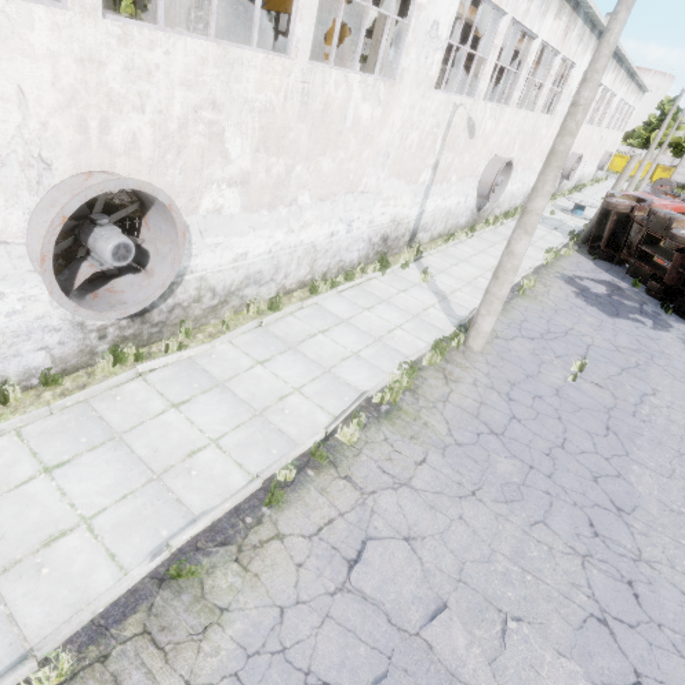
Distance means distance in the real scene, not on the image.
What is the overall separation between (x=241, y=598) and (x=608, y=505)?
627cm

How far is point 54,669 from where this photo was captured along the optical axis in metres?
4.33

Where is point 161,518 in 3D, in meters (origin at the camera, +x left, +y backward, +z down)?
(2.35, -5.78, 2.26)

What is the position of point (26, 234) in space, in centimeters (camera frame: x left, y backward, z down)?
(430, -568, -147)

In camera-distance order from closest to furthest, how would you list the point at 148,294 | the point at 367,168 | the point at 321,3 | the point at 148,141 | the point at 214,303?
the point at 148,141, the point at 148,294, the point at 214,303, the point at 367,168, the point at 321,3

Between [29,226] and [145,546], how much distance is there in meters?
4.42

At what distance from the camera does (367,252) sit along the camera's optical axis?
14079mm

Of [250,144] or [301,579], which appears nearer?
[301,579]

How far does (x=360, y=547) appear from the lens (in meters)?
6.17

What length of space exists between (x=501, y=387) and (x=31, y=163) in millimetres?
9585

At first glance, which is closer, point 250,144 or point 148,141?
point 148,141

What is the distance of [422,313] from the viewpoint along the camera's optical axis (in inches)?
490

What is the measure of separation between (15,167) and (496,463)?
8608mm

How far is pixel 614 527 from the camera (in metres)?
7.60

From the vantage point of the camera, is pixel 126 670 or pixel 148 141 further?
pixel 148 141

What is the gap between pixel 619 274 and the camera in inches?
791

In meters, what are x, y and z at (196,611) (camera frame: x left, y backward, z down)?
(1.62, -5.01, 2.92)

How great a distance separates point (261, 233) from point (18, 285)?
4802 millimetres

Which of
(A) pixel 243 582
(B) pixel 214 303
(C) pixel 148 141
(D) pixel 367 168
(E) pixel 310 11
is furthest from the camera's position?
(D) pixel 367 168

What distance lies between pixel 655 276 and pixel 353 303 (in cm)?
1448

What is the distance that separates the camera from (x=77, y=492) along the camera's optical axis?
5.78m

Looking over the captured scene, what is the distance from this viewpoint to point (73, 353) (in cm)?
725

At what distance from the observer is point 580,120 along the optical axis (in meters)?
8.48
